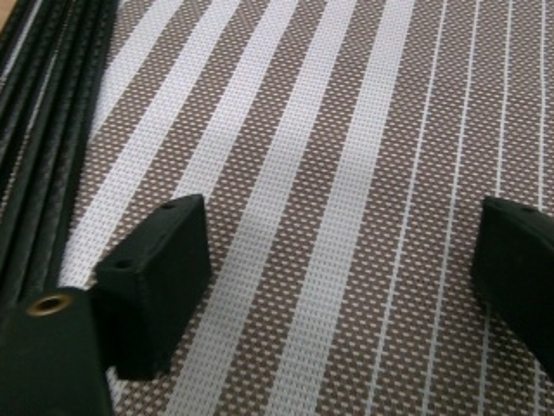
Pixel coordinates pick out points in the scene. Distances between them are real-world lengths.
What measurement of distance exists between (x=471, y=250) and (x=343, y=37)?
3.61 inches

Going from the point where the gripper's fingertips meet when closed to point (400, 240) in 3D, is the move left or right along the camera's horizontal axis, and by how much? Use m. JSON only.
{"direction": "right", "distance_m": 0.017}

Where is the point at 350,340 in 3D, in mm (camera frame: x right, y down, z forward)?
(19, 34, 95)

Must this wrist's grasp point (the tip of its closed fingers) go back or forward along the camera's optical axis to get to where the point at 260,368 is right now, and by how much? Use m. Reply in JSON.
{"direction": "back", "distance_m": 0.017}

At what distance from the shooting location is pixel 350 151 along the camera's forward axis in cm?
11.9

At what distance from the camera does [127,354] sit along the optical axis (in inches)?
2.69

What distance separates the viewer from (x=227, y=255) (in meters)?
0.11

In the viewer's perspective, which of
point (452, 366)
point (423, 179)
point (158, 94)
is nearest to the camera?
point (452, 366)

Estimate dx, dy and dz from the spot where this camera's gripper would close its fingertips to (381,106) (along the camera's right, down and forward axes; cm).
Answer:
(1.8, -4.1, 1.5)

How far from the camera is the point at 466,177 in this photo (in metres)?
0.11

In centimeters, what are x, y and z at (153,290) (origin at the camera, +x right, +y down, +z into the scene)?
(-2.1, 1.4, 6.7)

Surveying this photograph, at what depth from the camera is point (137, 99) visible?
13.5 cm

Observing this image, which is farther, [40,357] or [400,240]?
[400,240]

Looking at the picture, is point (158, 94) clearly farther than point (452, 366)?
Yes

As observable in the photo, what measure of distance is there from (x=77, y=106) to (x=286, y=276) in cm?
9.2

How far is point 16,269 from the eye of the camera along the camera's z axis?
108 mm

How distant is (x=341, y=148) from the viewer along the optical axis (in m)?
0.12

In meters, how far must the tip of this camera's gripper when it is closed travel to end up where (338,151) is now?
0.03

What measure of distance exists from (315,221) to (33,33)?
13.0cm

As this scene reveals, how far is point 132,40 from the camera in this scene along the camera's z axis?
14.8cm

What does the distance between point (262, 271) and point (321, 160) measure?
1.56 inches

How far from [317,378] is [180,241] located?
4.8cm

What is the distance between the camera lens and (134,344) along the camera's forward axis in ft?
0.22

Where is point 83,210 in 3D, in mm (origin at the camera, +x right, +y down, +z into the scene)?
(-57, 1, 117)

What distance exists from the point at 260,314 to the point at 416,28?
121mm

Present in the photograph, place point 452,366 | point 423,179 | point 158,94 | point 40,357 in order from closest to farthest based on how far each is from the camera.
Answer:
point 40,357 < point 452,366 < point 423,179 < point 158,94

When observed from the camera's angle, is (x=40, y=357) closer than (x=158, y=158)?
Yes
